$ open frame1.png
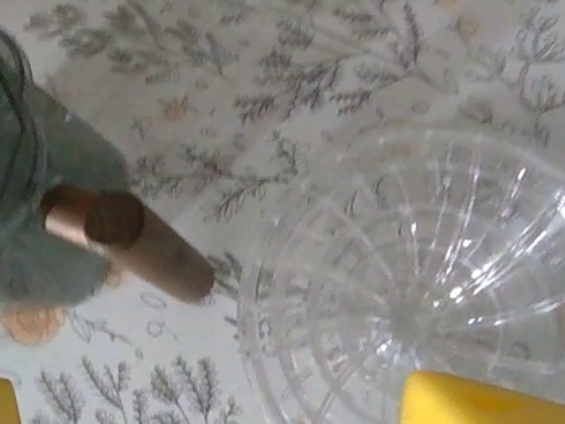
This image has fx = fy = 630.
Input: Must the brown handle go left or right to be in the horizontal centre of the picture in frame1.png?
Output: Right.
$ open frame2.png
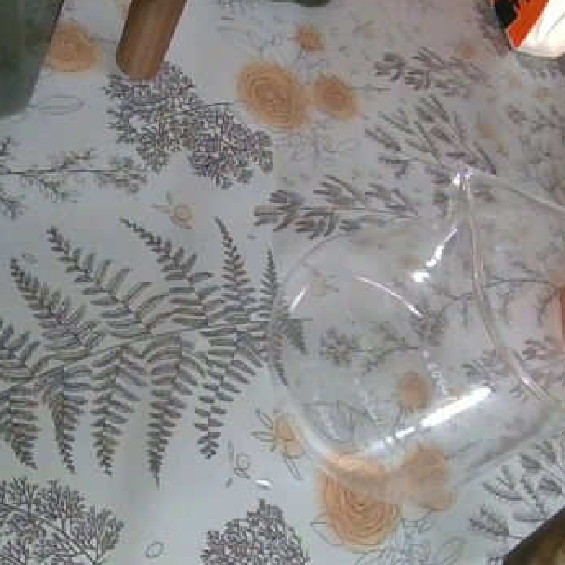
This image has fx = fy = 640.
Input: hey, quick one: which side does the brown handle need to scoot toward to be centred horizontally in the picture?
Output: Left.
